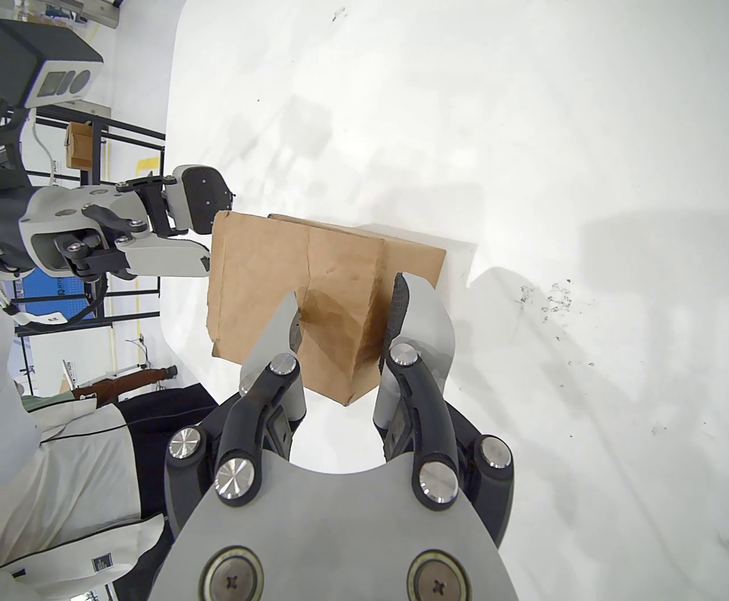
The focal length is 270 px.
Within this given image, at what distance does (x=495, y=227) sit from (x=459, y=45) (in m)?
0.116

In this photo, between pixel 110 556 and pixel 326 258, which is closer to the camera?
pixel 326 258

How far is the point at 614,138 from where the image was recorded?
4.44 inches

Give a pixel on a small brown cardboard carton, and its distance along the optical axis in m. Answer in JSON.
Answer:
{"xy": [342, 267], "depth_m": 0.117}

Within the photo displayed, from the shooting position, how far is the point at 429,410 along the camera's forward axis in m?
0.069

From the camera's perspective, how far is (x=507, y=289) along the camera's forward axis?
0.150 m

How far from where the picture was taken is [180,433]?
0.073 metres

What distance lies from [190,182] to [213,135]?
0.611 ft

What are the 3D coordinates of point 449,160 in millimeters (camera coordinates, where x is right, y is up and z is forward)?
(64, 84, 165)

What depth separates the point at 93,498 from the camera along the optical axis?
61.5 cm

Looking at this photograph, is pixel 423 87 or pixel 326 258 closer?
pixel 326 258

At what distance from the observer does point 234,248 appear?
0.137 meters

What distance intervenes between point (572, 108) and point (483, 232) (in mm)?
74

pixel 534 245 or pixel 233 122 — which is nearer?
pixel 534 245

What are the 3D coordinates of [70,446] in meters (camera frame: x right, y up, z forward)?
(-0.692, -0.383, 0.647)

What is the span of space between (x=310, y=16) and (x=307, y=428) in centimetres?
39.2

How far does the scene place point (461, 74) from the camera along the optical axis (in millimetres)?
155

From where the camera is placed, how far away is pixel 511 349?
0.151 m
